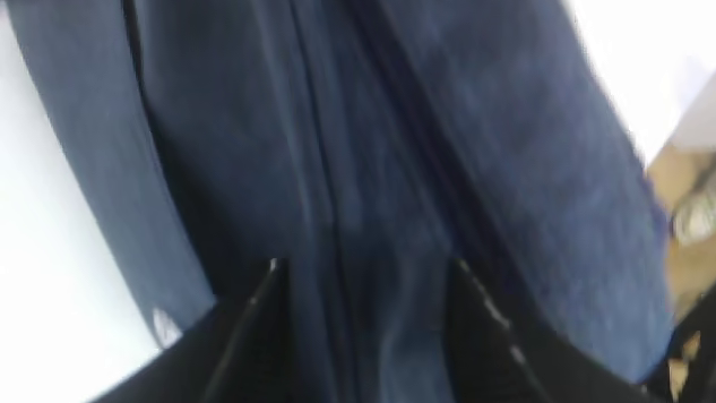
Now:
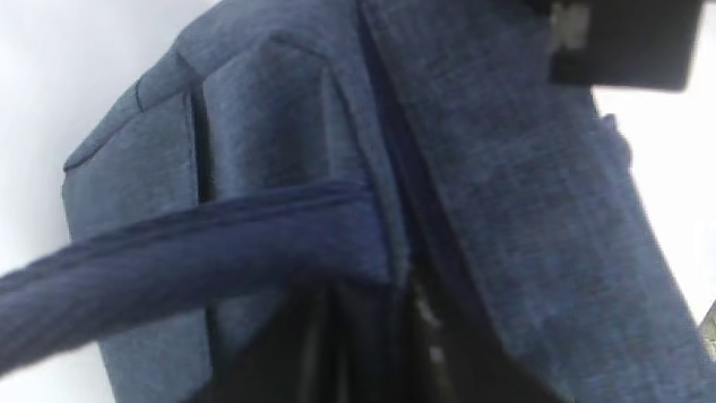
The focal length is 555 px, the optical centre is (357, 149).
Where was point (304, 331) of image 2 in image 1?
on the gripper
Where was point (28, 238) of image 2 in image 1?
[10, 98]
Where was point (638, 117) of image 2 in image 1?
out of view
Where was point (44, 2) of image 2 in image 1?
out of view
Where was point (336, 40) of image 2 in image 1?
out of view
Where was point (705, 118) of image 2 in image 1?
out of view
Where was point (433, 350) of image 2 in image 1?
on the gripper
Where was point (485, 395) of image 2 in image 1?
on the gripper
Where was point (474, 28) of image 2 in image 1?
out of view
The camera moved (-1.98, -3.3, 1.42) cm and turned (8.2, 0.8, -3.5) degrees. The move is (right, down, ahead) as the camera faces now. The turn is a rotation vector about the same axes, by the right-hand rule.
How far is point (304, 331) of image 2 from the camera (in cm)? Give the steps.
Match in image 1: it moves with the camera, so can't triangulate
Estimated depth ≈ 8.5 cm
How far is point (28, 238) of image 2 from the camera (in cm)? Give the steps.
Match in image 1: (10, 98)
Lens distortion: small
Corrected for the turn = (10, 98) rotated by (-8.2, -0.8, 3.5) degrees = (2, 156)
Parallax in y = 156 - 238 = -82 px
Pixels from centre = 156 - 149 = 7 px
Depth = (focal length · move down - pixels from centre · move ahead) / parallax = (555 · (-3.3) - 7 · 1.42) / (-82) = (-1831.5 - 9.94) / (-82) = -1841.44 / (-82) = 22.5 cm
